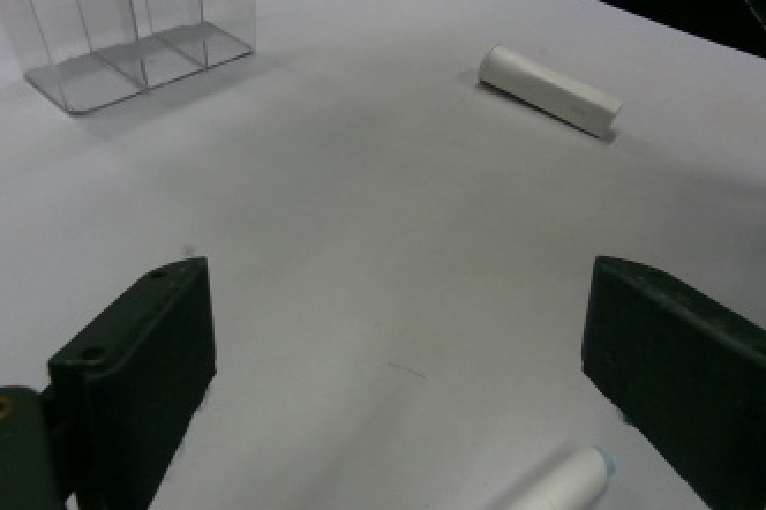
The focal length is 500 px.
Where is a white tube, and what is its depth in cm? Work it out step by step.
Position in the image: (559, 93)
Endpoints: (486, 60), (613, 120)
Span in the image = √((613 - 486)² + (120 - 60)²) = 140 px
True span ≈ 8.7 cm
Depth = focal length · true span / span in the image = 500 · 8.7 / 140 = 31.1 cm
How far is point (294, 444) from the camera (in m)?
0.157
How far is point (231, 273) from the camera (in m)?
0.202
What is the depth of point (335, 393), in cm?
17.1
